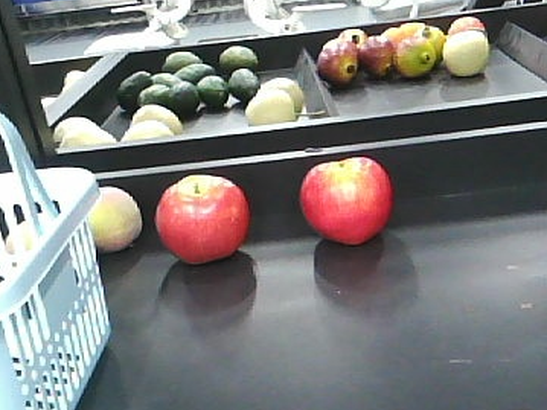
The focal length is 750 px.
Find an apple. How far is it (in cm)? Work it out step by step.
Position in the image: (346, 194)
Edges: (300, 201), (392, 201)
Span in pixels = 392 − 300 = 92 px
Physical span ≈ 9.7 cm
Depth = focal length × physical span ÷ span in pixels = 750 × 9.7 ÷ 92 = 79.1 cm
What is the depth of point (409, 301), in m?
0.695
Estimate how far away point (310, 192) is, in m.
0.799
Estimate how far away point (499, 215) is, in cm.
84.3
